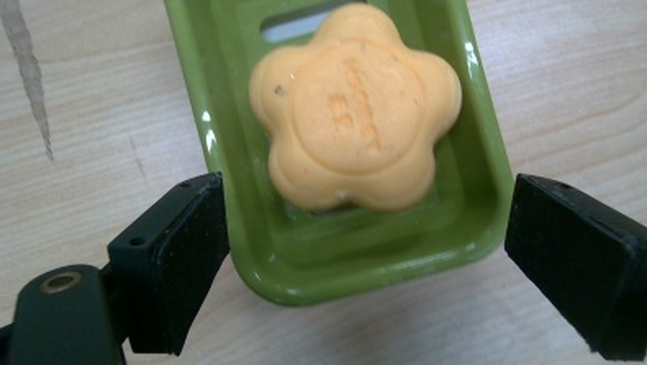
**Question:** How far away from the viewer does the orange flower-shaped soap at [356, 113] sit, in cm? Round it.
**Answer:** The depth is 9 cm.

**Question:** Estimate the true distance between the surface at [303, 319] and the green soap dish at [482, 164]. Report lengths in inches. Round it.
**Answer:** Looks like 4 in.

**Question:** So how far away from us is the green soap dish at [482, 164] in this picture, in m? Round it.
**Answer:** Somewhere near 0.11 m.

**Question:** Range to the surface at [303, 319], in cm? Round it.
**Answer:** The surface at [303, 319] sits about 14 cm away.

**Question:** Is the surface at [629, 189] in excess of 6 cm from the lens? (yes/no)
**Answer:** Yes.

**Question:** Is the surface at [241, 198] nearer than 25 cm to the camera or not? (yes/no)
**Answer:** Yes.

